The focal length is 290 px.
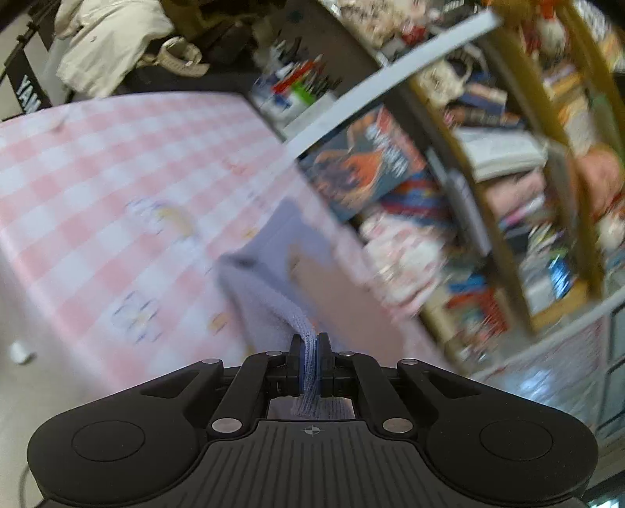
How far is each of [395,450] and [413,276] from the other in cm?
61.8

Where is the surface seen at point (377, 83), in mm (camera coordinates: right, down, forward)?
(133, -385, 504)

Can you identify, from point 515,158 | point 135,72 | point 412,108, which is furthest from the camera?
point 412,108

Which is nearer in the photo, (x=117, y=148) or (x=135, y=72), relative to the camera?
(x=117, y=148)

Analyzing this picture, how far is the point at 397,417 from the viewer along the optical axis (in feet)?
0.204

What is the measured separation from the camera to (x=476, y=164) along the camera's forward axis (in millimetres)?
526

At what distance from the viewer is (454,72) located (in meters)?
0.482

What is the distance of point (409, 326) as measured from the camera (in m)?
0.703

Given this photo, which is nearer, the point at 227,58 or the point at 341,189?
the point at 227,58

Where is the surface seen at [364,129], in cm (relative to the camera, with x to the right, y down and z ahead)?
(10.7, -29.6, 56.1)

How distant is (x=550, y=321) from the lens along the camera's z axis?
0.709 metres

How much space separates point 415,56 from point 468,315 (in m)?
0.752

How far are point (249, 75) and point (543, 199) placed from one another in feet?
2.581

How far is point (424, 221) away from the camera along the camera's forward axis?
0.722 m

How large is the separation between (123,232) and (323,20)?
877 mm

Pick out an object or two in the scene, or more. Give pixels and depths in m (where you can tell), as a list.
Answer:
- sweater (269,281)
- pink checked tablecloth (98,188): 0.203 m
- bookshelf (488,163): 0.521 m

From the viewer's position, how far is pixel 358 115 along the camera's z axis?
0.560 m

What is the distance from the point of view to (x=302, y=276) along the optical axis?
0.387 metres
